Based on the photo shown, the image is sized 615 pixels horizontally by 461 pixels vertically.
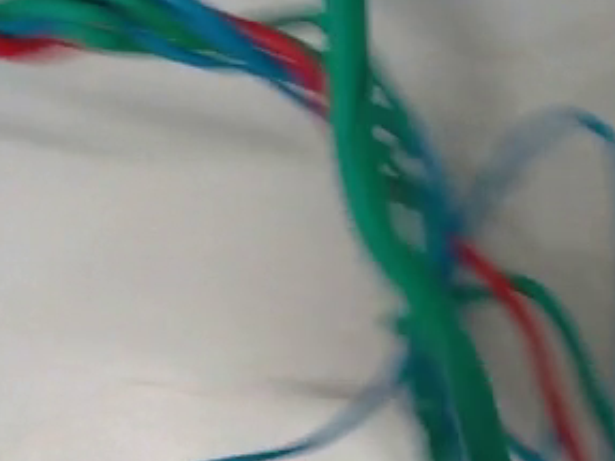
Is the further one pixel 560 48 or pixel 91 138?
pixel 91 138

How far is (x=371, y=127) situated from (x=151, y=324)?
2.36 inches

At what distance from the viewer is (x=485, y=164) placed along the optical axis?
150 mm

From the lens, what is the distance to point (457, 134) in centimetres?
15.2

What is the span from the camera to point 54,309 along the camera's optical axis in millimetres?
182

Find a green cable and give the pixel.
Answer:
[365, 181]

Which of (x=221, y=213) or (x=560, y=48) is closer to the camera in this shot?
(x=560, y=48)

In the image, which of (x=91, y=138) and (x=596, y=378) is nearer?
(x=596, y=378)

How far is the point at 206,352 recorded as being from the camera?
6.65 inches

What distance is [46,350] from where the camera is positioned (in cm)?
18.3

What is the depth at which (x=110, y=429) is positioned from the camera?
0.176 metres

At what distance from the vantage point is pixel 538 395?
0.476 feet

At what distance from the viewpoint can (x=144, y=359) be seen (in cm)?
17.4

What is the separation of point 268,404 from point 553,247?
6.2cm

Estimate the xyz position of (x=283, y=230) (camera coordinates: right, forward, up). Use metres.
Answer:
(-0.004, 0.164, 0.000)

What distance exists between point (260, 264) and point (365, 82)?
4.0 centimetres

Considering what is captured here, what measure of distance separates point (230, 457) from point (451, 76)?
8.5cm

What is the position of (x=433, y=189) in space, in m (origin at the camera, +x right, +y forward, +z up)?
(0.023, 0.153, 0.007)
